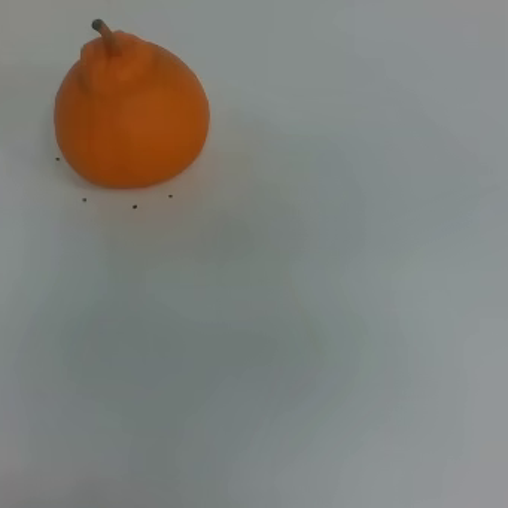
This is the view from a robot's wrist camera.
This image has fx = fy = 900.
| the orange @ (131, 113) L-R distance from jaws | left 2.5 cm |
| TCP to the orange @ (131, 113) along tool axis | 35.6 cm |
